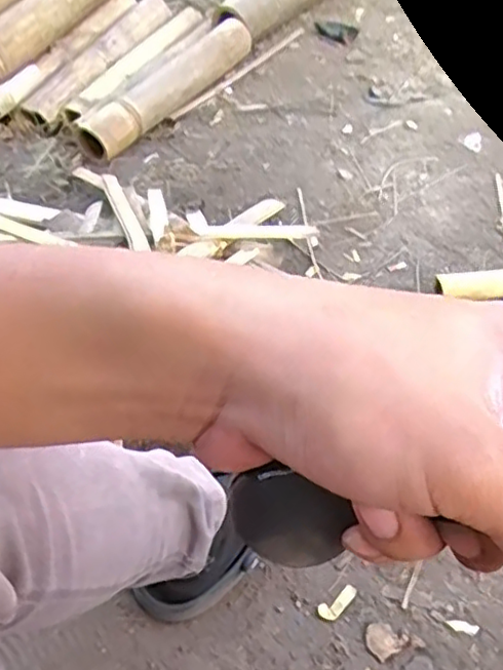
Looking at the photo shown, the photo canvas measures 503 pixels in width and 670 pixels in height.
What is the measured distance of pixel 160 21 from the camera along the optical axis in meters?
1.60

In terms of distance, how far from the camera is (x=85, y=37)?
1481mm

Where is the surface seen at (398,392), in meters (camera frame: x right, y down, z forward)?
(0.032, 0.013, 0.144)

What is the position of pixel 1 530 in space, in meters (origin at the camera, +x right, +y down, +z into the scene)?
(-0.106, 0.084, 0.272)

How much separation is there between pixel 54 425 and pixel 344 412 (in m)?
0.08

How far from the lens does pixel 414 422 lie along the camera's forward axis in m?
0.14

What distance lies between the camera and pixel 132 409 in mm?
173

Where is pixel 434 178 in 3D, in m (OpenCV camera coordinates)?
(0.334, -0.283, 1.227)

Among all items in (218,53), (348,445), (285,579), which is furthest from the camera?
(218,53)

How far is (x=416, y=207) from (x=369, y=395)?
1.06 metres

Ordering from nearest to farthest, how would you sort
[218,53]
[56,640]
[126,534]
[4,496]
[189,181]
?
[4,496] → [126,534] → [56,640] → [189,181] → [218,53]

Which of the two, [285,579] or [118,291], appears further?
[285,579]

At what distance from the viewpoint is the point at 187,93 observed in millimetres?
1365

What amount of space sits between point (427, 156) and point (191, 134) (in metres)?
0.45

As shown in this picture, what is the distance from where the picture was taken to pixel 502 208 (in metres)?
1.16

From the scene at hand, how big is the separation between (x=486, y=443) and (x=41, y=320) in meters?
0.11

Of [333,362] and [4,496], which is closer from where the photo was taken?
[333,362]

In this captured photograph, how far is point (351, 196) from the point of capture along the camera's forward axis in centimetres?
117.0

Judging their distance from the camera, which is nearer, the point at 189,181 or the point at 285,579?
the point at 285,579

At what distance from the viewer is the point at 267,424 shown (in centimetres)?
15.7

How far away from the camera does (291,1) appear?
1.64 metres

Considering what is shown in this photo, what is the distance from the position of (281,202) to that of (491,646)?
77.2 cm

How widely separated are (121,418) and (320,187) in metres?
1.06
